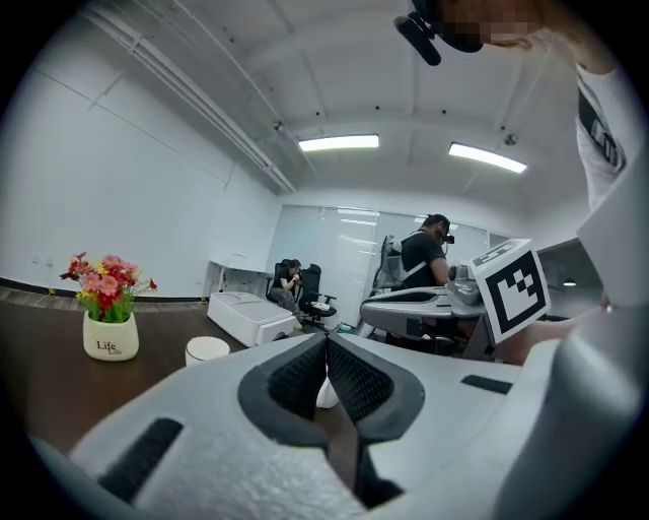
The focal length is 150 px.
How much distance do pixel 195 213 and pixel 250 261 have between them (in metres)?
1.49

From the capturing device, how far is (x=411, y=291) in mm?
220

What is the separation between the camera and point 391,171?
277.3 centimetres

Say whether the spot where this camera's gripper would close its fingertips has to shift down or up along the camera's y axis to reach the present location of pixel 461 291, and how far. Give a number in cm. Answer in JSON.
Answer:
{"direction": "up", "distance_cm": 2.1}

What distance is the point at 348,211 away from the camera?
9.676ft

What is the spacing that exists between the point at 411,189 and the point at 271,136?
3060 mm

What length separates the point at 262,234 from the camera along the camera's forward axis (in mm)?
3326

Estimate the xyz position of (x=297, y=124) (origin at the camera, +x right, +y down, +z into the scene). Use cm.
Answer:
(-51.2, -263.1, 240.7)

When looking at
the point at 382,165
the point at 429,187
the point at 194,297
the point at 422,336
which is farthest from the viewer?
the point at 382,165

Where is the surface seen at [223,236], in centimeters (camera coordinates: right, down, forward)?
(-182.6, -40.8, 248.6)

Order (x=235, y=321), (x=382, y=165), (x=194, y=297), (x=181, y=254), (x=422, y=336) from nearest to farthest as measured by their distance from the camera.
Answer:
1. (x=422, y=336)
2. (x=235, y=321)
3. (x=181, y=254)
4. (x=194, y=297)
5. (x=382, y=165)

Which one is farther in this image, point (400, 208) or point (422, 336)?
point (400, 208)

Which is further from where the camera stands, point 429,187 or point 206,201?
point 429,187

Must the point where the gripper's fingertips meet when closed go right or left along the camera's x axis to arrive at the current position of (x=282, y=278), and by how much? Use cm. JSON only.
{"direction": "left", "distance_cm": 66.9}

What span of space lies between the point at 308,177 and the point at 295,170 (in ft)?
1.49

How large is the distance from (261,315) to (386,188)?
314.2cm

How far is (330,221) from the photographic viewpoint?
3038 mm

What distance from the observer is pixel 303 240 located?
3158 mm

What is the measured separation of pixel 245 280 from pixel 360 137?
3153 mm

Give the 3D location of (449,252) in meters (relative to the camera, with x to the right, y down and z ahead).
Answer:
(2.162, -0.105, 2.189)

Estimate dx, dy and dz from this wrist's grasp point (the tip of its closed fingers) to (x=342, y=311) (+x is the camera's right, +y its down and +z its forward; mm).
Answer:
(328, 909, 2575)

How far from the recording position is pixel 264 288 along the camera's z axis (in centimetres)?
318.5

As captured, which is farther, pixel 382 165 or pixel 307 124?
pixel 382 165

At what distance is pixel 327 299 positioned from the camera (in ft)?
8.77

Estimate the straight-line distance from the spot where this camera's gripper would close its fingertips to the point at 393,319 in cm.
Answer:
7.1

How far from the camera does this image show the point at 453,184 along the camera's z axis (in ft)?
7.58

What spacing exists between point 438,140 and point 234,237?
4.22 meters
